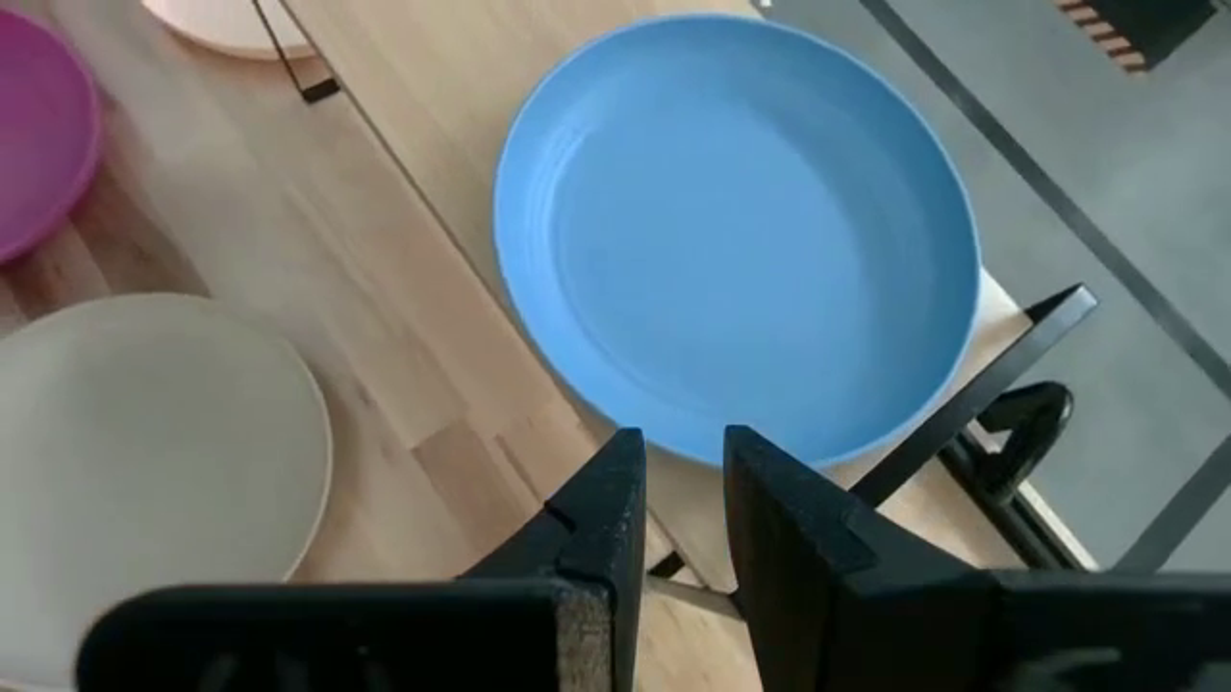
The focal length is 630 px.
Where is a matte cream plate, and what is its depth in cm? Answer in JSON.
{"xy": [164, 420], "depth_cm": 35.3}
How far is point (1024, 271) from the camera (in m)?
1.493
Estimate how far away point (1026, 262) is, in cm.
150.4
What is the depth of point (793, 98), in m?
0.274
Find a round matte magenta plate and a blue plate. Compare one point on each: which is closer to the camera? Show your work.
Round matte magenta plate: pixel (49, 102), depth ~ 38.9 cm
Blue plate: pixel (737, 247), depth ~ 25.5 cm
Depths: 25.5 < 38.9
Answer: blue plate
